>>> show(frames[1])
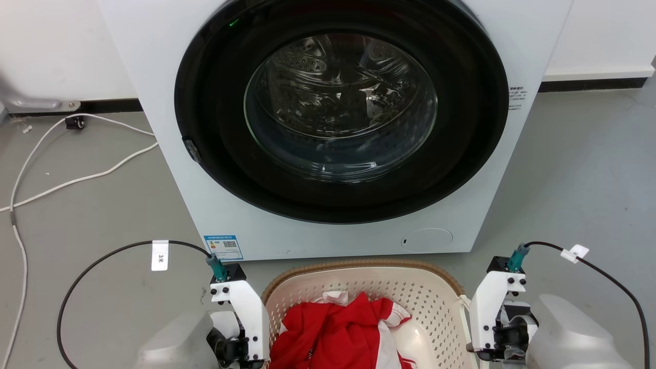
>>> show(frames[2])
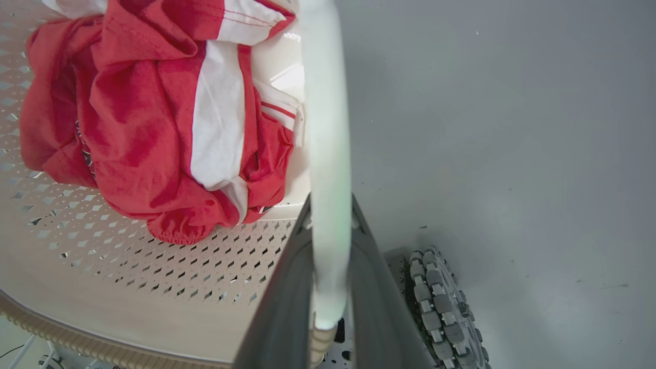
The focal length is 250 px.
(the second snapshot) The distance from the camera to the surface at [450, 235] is 6.8 inches.
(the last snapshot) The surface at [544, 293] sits 6.6 inches from the camera.
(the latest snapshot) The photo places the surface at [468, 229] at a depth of 6.6 inches.
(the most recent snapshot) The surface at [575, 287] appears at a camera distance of 6.3 inches.
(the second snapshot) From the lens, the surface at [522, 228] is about 6.2 inches away.
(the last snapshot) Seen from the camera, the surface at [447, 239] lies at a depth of 6.8 inches.
